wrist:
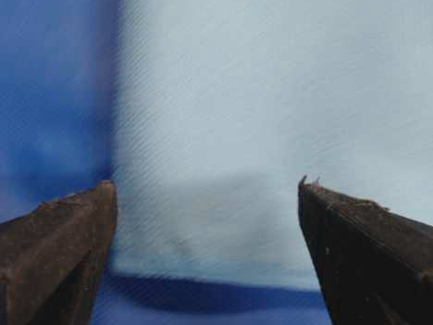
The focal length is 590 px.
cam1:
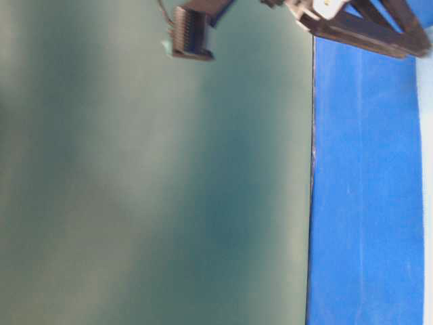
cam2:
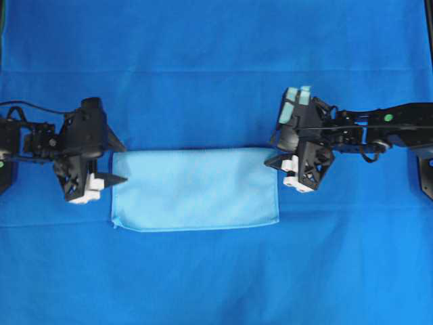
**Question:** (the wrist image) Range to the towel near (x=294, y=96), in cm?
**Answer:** 18.8

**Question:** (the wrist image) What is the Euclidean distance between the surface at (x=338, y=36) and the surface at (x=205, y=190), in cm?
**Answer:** 6.6

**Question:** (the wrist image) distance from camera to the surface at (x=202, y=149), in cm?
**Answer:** 18.2

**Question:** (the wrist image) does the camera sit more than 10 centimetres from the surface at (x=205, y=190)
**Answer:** yes

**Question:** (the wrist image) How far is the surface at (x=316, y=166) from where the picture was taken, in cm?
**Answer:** 18.7

